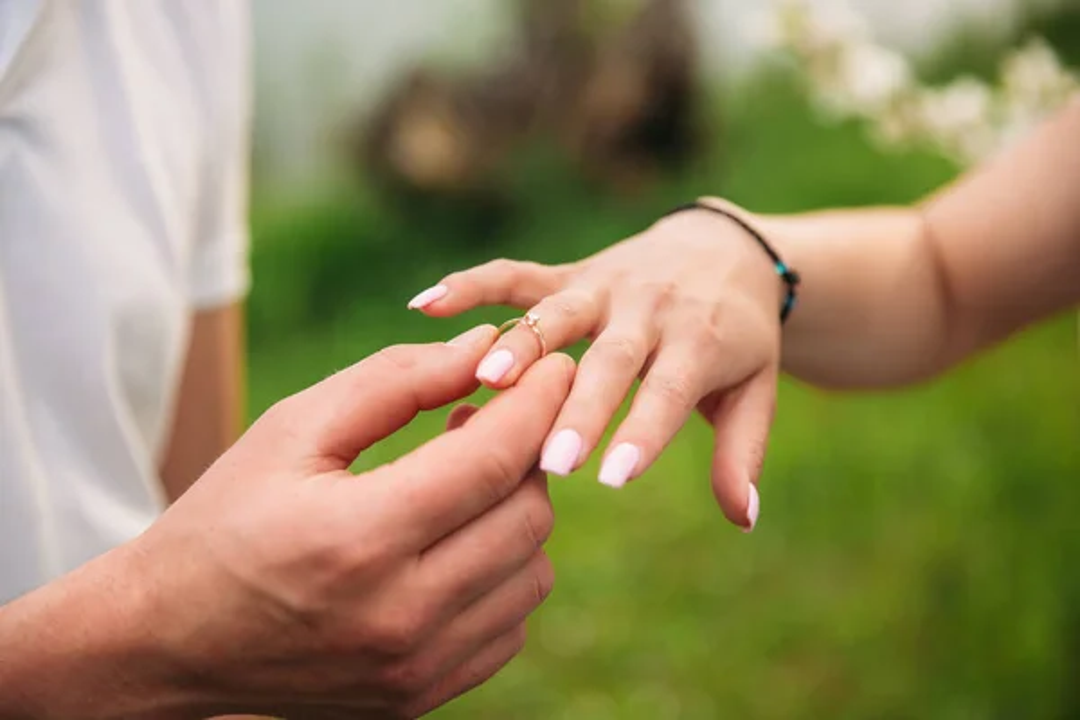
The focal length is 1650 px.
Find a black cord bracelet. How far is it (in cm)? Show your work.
Position in the image: (773, 254)
Opposite edges: (692, 202), (796, 292)
Size in the image = √((796 - 692)² + (292 - 202)²) = 138 px
Physical size ≈ 5.3 cm
Depth = focal length × physical size / size in the image = 1650 × 5.3 / 138 = 63.4 cm
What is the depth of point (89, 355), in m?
0.577
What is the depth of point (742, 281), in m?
0.616
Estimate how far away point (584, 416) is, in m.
0.520
